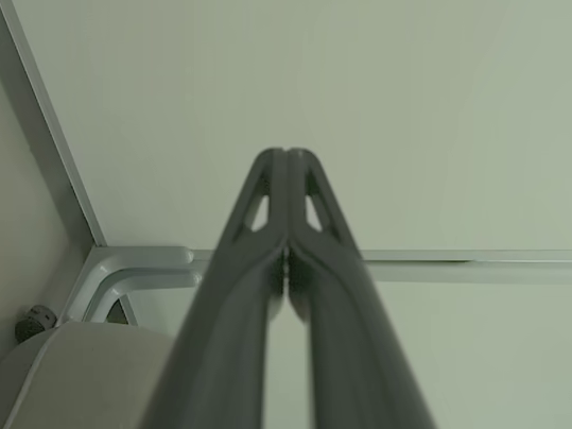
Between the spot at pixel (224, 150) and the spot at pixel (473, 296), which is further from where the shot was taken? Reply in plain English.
The spot at pixel (473, 296) is farther.
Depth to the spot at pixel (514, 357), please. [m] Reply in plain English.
I'd say 1.043 m.
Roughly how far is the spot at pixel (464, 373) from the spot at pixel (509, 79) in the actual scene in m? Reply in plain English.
~0.639 m
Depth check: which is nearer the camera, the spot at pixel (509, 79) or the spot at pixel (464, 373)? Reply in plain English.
I'd say the spot at pixel (509, 79).
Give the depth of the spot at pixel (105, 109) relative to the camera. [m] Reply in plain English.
Looks like 0.789 m.
